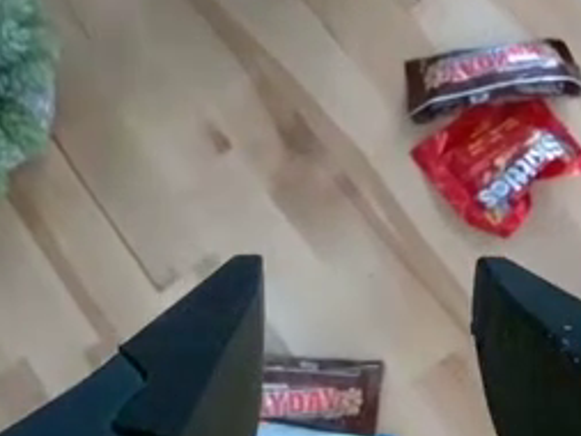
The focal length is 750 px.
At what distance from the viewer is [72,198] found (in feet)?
1.518

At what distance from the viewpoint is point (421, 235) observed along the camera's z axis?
43.2cm

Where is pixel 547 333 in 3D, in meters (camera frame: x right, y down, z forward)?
(0.027, 0.012, 0.079)

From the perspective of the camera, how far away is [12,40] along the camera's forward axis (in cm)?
35.8

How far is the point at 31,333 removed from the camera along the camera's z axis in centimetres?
45.8

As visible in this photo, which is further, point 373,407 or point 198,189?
point 198,189

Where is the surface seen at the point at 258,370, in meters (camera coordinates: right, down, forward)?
(-0.004, 0.020, 0.099)

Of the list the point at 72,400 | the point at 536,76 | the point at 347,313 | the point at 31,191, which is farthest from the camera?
the point at 31,191

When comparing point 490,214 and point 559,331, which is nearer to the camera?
point 559,331

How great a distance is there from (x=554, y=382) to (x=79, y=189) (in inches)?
16.39

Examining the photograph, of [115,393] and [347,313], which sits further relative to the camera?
[347,313]

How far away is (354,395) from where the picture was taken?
0.412 metres

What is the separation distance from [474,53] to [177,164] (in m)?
0.187

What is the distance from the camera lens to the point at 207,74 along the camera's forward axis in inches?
18.03

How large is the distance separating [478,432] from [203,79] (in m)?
0.262

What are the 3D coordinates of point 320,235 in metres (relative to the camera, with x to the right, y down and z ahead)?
(0.018, 0.009, 0.440)

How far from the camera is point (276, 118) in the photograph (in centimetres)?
45.0

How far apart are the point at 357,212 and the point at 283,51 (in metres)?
0.108

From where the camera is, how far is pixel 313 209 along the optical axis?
1.449 ft

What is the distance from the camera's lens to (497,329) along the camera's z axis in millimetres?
95

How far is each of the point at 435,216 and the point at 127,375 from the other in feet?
1.225

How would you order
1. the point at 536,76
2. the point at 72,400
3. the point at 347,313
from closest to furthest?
the point at 72,400 → the point at 536,76 → the point at 347,313

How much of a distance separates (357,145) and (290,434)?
6.61 inches
